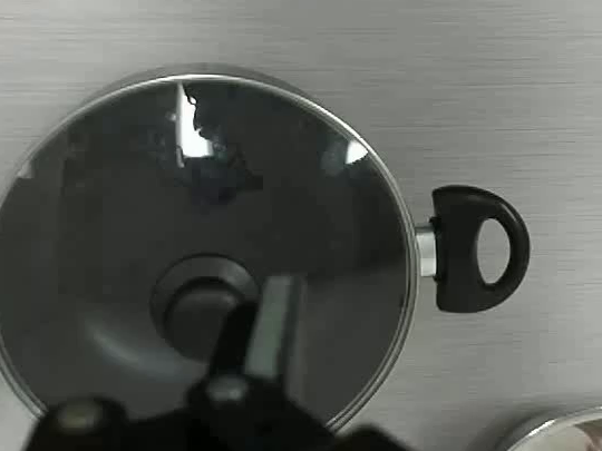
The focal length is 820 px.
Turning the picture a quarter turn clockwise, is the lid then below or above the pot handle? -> Above
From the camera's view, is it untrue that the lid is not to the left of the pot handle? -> Yes
